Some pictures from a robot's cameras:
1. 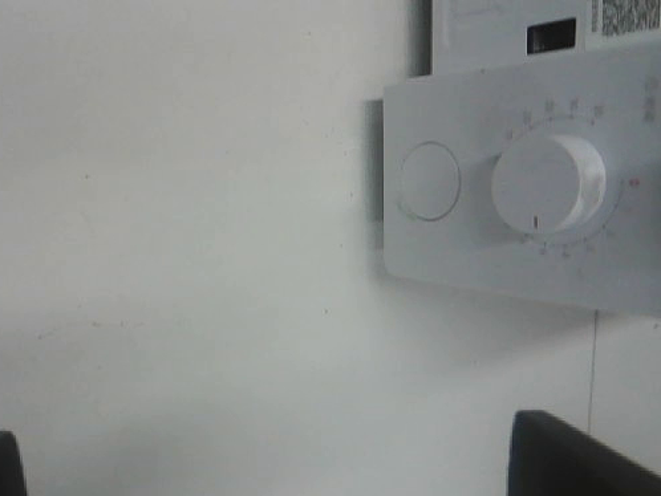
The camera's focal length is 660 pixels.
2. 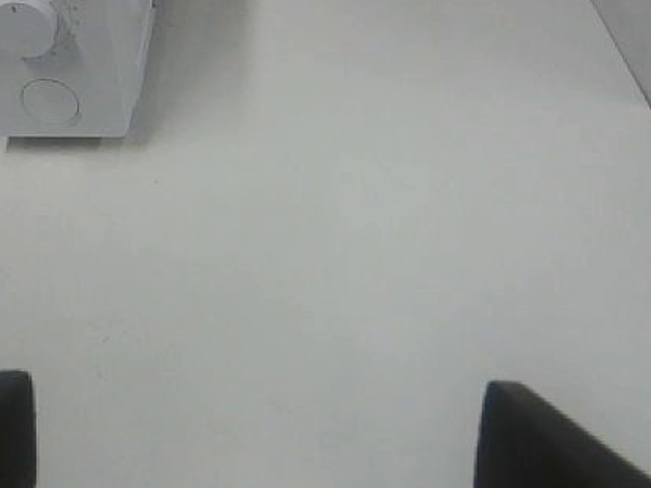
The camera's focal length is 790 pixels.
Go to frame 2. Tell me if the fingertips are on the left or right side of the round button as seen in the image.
Right.
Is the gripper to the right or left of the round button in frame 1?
Left.
